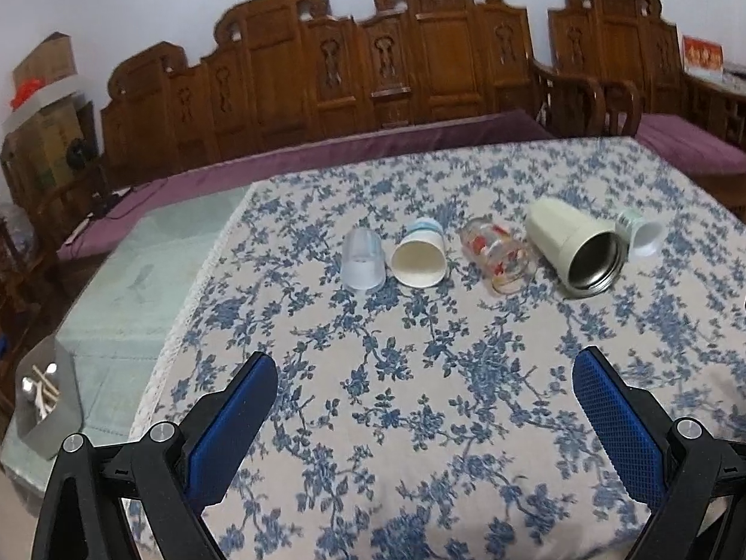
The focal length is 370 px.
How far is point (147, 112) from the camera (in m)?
1.305
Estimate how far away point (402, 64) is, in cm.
133.7
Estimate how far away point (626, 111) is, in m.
0.918
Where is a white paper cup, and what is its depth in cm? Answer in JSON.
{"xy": [418, 262], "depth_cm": 46.1}
